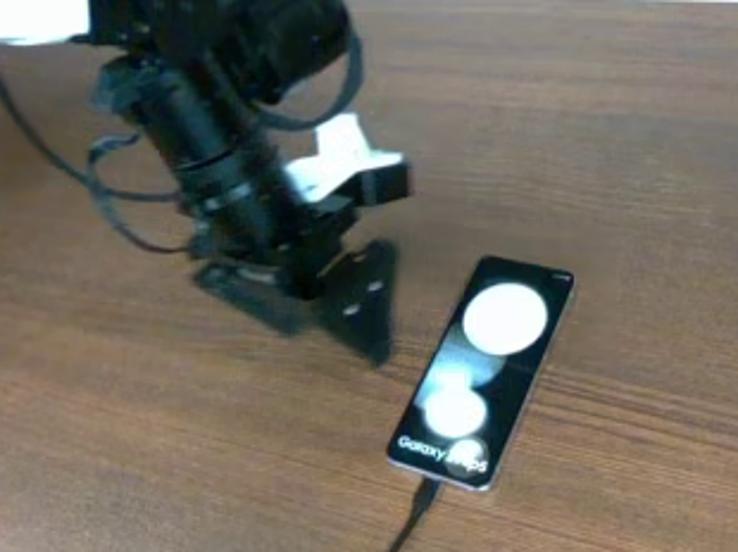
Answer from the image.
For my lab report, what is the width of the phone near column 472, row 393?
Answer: About 68 mm.
